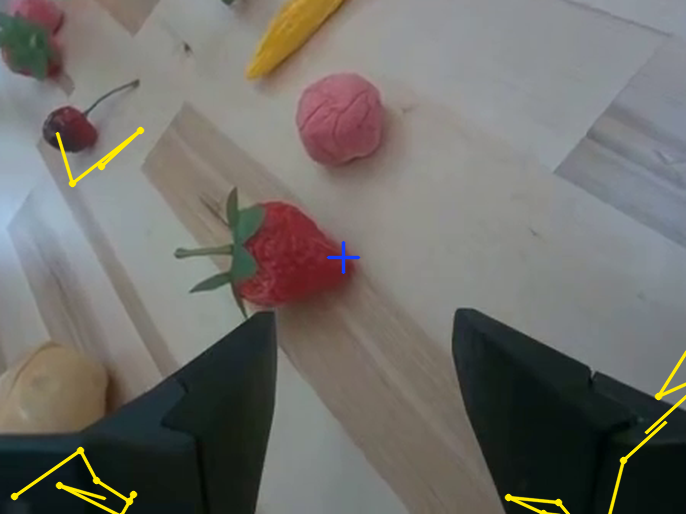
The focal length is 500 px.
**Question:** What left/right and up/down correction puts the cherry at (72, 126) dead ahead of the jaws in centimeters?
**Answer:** 13.4 cm to the left and 2.3 cm up to line up with the cherry at (72, 126).

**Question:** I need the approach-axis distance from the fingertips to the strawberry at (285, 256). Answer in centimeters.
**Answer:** Around 3.4 cm forward.

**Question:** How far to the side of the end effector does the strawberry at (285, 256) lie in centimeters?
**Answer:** Estimate: 2.0 cm to the left.

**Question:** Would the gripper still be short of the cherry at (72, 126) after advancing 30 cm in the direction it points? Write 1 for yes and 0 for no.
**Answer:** 0

